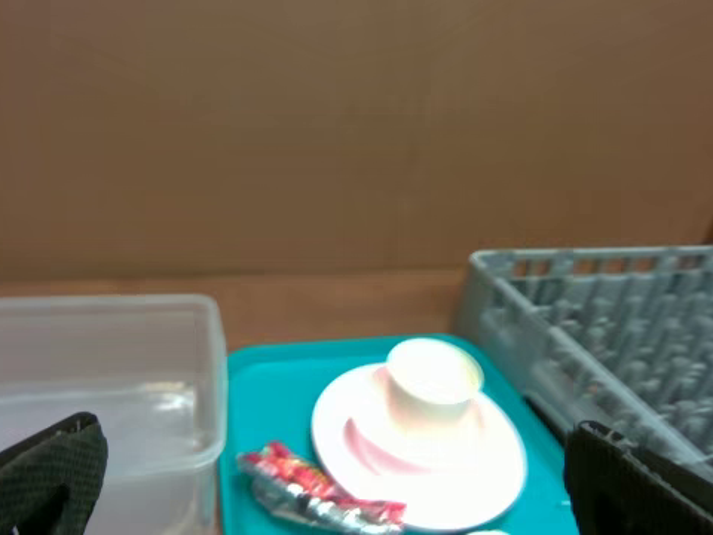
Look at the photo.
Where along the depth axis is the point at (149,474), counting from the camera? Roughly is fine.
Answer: 28 centimetres
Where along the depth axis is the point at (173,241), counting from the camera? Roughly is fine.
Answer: 63 centimetres
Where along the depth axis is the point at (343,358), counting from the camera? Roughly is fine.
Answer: 54 centimetres
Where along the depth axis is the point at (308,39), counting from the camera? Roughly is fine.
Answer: 56 centimetres
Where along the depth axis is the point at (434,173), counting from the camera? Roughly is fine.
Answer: 70 centimetres
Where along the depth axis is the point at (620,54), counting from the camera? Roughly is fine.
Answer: 71 centimetres
